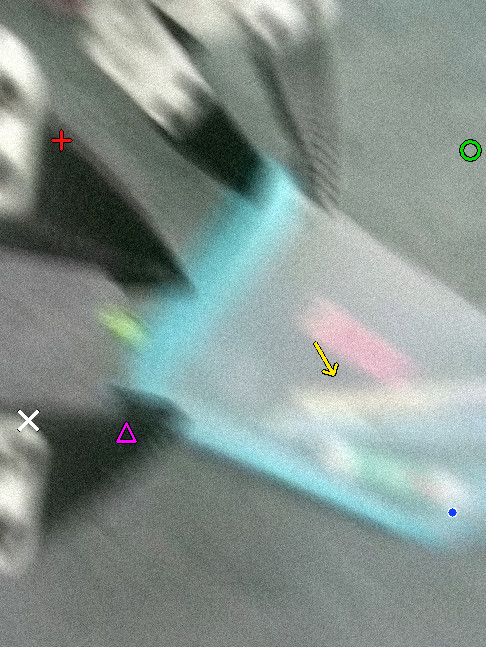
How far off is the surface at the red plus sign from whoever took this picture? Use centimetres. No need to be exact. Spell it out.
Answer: eight centimetres
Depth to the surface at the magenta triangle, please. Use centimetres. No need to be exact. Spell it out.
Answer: eleven centimetres
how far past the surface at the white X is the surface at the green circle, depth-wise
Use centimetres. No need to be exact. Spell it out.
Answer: seventeen centimetres
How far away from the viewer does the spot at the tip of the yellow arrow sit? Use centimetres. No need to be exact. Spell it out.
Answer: twenty-seven centimetres
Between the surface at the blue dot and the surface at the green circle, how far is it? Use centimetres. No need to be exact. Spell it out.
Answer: twenty centimetres
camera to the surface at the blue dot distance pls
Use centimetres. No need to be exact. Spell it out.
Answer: twenty-seven centimetres
